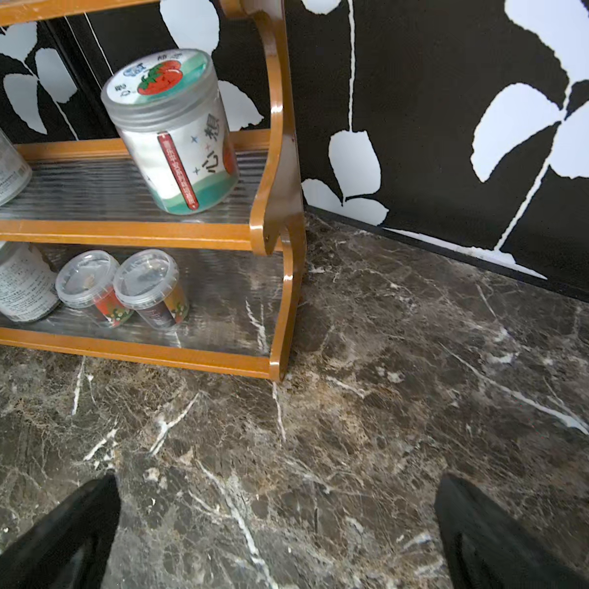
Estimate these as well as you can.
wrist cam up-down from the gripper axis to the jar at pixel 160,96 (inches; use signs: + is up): +4.1
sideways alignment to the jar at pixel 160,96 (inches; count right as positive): -3.0
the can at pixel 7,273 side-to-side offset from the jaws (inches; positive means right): -12.2
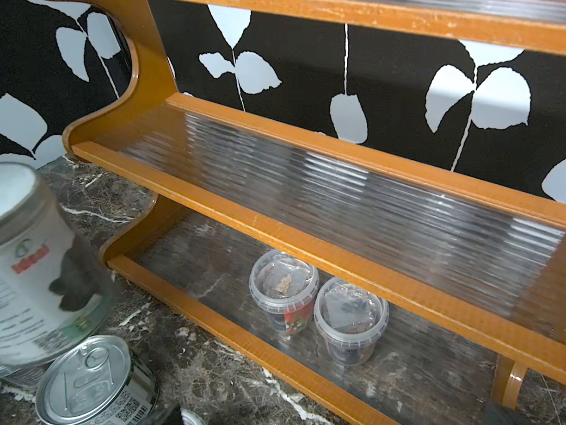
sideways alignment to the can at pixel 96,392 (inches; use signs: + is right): -7.9
